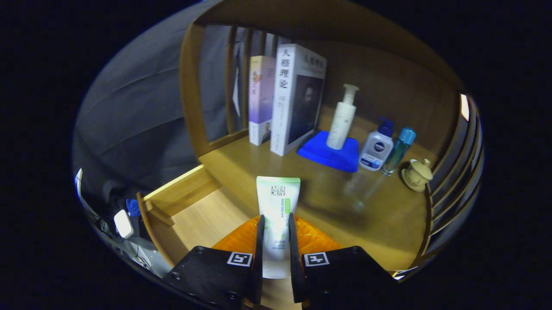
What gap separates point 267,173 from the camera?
0.260 metres

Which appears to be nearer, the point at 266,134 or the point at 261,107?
the point at 261,107

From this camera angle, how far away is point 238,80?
254mm

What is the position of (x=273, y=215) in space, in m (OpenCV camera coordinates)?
(-0.006, 0.064, 0.135)

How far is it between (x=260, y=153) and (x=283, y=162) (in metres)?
0.061

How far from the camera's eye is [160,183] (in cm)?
66.4

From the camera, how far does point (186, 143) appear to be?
2.345ft

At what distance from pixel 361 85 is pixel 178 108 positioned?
0.845 m

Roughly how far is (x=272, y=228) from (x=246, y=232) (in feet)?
0.112

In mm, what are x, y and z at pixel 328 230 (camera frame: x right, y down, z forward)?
(70, 113, 168)

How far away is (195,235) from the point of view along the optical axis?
9.10 inches

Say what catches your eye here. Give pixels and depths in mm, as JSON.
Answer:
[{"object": "countertop", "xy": [345, 202], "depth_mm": 209}]

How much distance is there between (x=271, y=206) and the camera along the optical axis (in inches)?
5.46

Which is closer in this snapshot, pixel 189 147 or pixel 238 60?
pixel 238 60

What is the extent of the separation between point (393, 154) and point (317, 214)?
0.227 metres

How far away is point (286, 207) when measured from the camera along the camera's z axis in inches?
5.44

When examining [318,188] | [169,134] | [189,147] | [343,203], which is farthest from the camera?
[189,147]

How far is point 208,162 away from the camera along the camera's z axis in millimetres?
275
